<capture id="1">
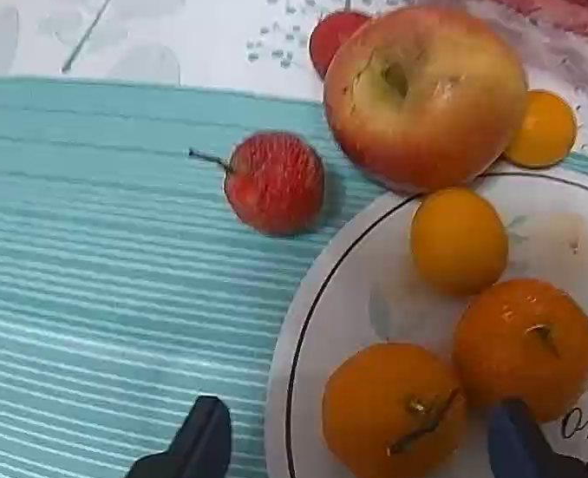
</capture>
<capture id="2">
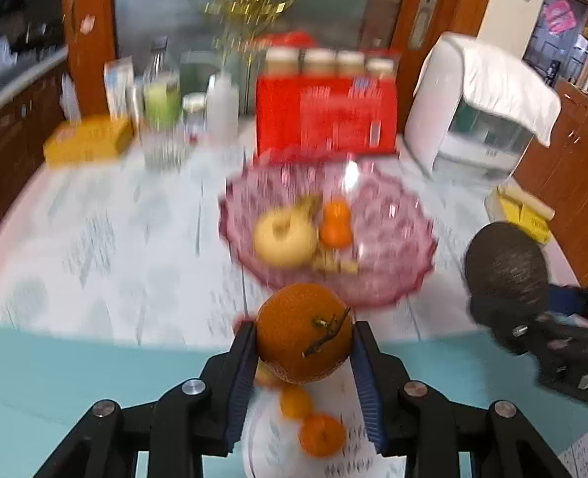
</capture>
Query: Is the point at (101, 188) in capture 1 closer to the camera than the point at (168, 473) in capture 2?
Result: no
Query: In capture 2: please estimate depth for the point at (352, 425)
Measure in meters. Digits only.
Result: 0.272
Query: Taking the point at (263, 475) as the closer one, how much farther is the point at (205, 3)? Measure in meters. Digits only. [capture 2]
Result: 0.240
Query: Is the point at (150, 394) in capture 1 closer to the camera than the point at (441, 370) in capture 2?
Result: yes
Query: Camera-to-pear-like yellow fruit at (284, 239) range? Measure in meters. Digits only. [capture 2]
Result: 0.325
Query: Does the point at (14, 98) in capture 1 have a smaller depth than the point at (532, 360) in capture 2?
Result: yes
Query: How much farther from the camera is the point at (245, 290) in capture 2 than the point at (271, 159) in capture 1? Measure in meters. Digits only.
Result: 0.201
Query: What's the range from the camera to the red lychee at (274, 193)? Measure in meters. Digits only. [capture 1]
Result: 0.163
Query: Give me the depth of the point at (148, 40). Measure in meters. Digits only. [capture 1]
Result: 0.233
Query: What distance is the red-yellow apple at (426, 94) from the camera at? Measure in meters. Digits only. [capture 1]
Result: 0.148
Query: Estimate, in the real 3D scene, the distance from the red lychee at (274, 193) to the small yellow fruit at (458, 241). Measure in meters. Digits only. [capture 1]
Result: 0.058
